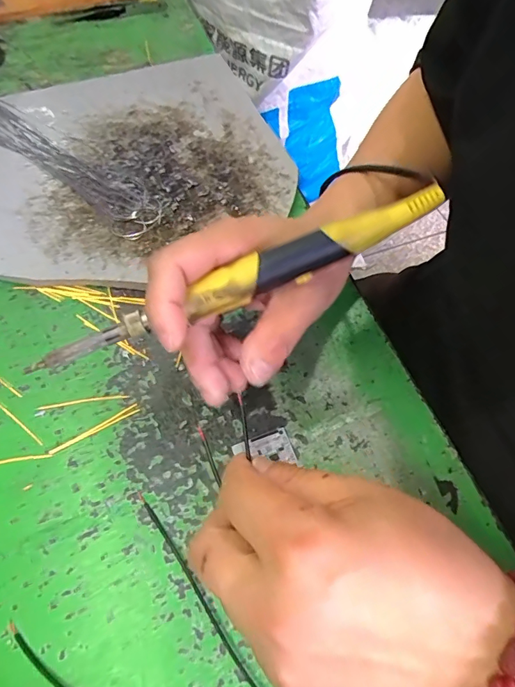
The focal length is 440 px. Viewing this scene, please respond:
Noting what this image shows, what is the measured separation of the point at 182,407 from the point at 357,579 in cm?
15.1

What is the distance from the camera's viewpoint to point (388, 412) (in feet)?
0.88

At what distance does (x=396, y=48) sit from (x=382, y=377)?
3.976 feet

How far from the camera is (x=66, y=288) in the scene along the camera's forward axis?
0.31 meters

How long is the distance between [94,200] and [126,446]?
7.52 inches

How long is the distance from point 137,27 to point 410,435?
0.51 m

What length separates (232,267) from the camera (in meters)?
0.20

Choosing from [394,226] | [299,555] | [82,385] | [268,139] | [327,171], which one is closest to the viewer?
[299,555]

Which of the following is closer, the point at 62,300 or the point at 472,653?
the point at 472,653

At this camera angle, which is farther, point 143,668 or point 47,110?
point 47,110

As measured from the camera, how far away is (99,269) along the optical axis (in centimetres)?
30.9

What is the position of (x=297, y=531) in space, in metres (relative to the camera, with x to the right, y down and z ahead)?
(0.014, 0.063, 0.153)

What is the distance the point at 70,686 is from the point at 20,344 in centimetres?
18.8

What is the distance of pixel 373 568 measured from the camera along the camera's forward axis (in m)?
0.15

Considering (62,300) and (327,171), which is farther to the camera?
(327,171)

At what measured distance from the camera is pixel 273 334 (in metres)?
0.21

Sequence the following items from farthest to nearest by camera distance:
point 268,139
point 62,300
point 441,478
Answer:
point 268,139, point 62,300, point 441,478

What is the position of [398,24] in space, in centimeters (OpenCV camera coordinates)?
(37.1, -83.9, 111.3)

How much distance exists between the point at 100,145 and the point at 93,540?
0.30m

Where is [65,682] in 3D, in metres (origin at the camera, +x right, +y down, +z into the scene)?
(-0.086, 0.152, 0.210)

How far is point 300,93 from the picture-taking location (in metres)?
0.64

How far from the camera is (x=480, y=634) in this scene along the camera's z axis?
149mm

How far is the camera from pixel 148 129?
37.6 centimetres
